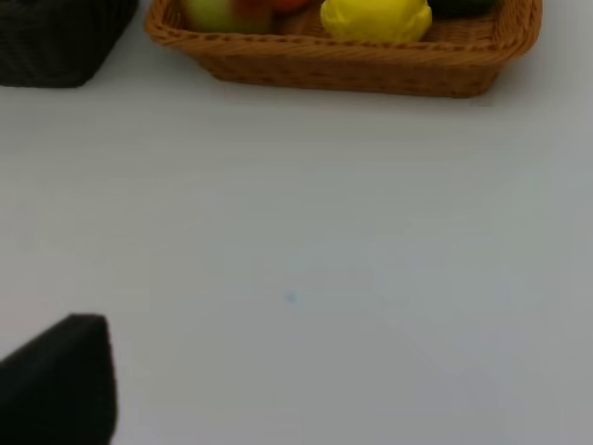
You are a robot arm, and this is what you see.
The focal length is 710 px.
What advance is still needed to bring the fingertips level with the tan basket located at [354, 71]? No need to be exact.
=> 0.42 m
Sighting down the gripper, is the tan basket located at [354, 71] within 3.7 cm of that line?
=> No
